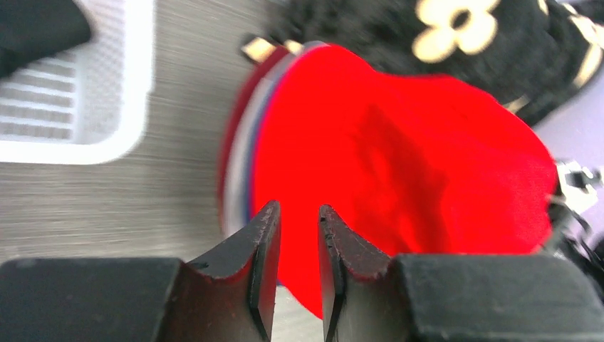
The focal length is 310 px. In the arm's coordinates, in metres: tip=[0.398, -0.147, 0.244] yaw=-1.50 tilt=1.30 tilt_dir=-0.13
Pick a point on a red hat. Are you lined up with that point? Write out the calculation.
Red hat: at (349, 144)
Spot straight below the gripper: (171, 252)
Offset right in the image: about 0.052 m
Offset up in the image: about 0.055 m
Image right, in the arm's axes = (cos(yaw), sin(yaw)) = (cos(-1.50), sin(-1.50)) = (0.071, -0.997)
Image up, in the arm's axes = (-sin(yaw), cos(yaw)) = (0.997, 0.071)
Move = offset right * image right + offset up * image up = 0.052 * (0.071, -0.997) + 0.055 * (0.997, 0.071) = (0.059, -0.048) m
Goal = tip + move = (0.398, -0.147) + (0.059, -0.048) = (0.457, -0.195) m
Distance to move = sqrt(0.059^2 + (-0.048)^2) = 0.076 m
Lined up (within 0.02 m)? 0.076 >= 0.02, so no
